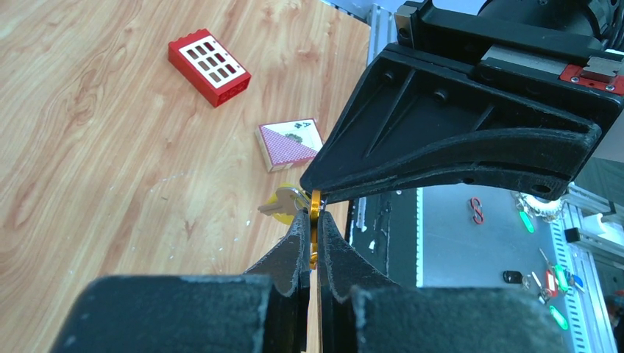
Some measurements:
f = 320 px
- longest extent of the red block at (200, 58): 10.1cm
- width across the red block at (200, 58): 6.8cm
